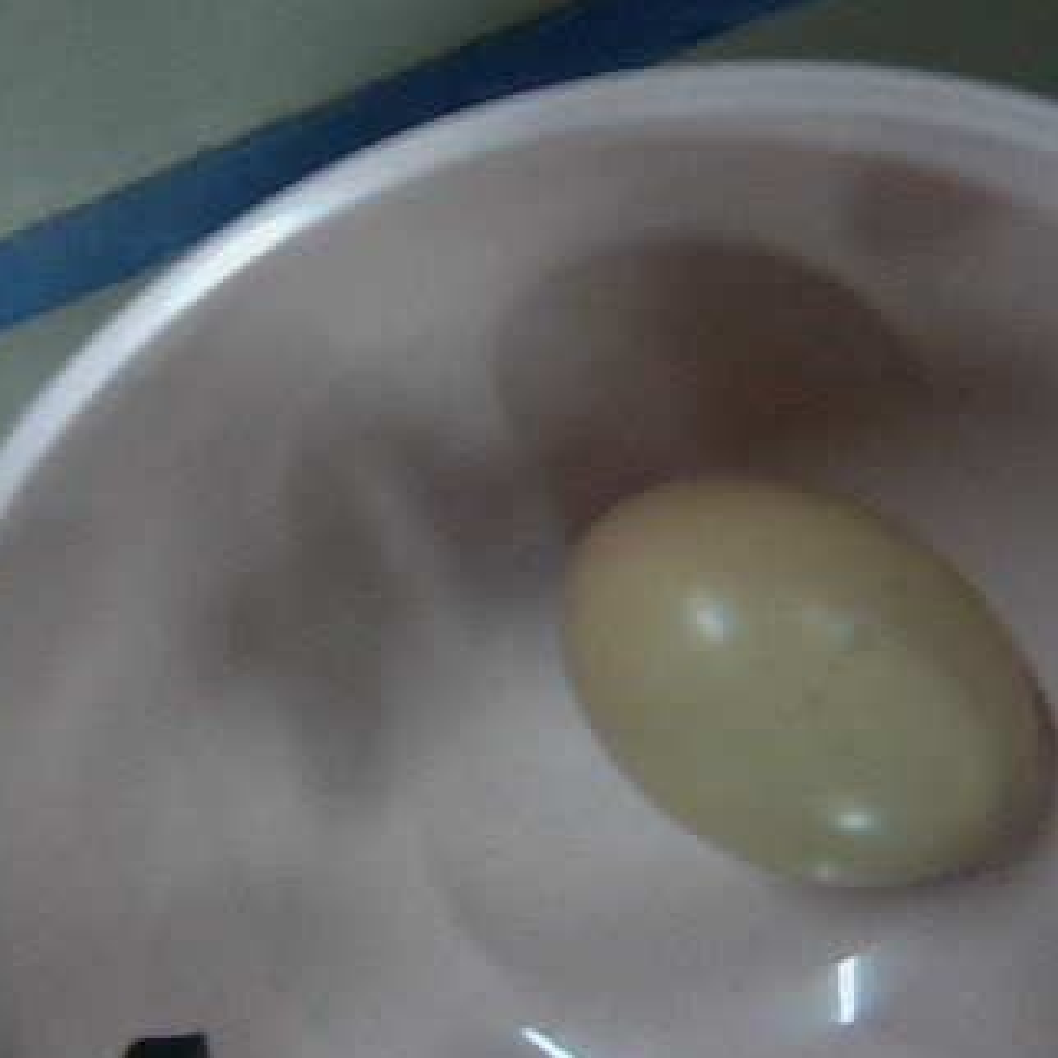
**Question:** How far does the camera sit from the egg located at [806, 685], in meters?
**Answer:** 0.161 m

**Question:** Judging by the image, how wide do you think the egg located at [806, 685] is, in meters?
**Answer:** 0.055 m

